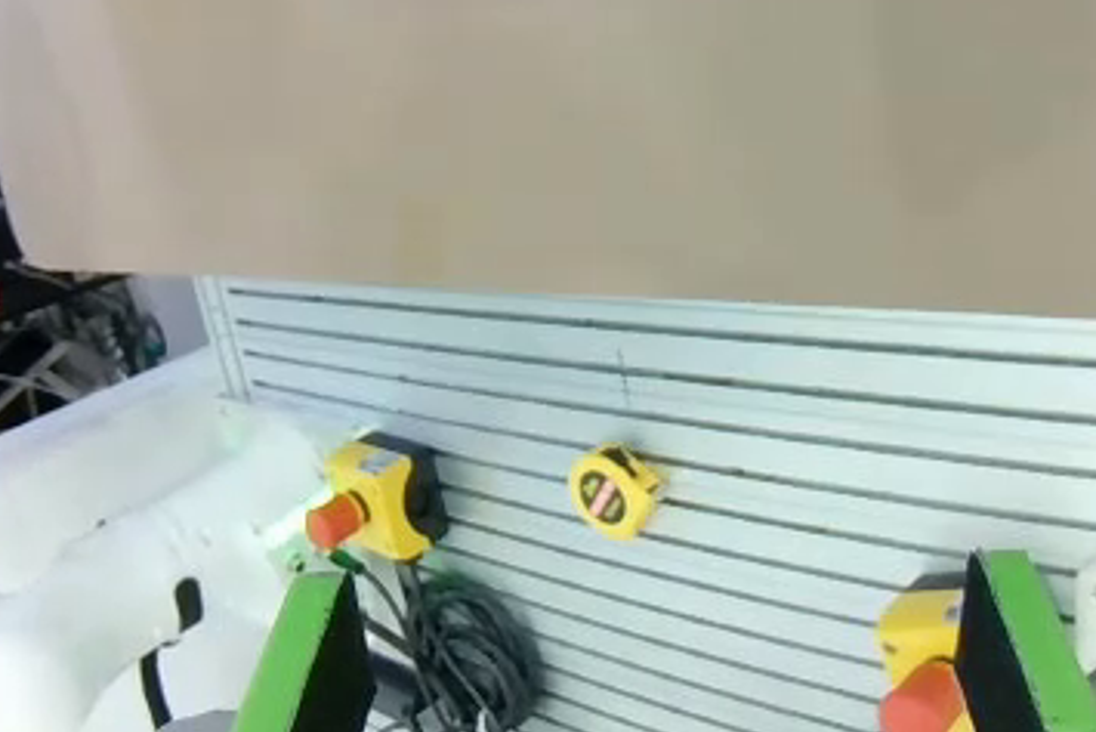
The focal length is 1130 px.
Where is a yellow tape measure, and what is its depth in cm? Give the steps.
Location: (615, 489)
Edge pixels: (577, 463), (648, 518)
Apparent size = sqrt((648 - 577)^2 + (518 - 463)^2) = 90 px
Actual size ≈ 6.0 cm
Distance from the camera = focal length * actual size / apparent size = 1130 * 6.0 / 90 = 75.3 cm
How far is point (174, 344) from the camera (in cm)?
280.6
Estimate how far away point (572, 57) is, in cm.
46.7
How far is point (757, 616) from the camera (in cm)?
71.0
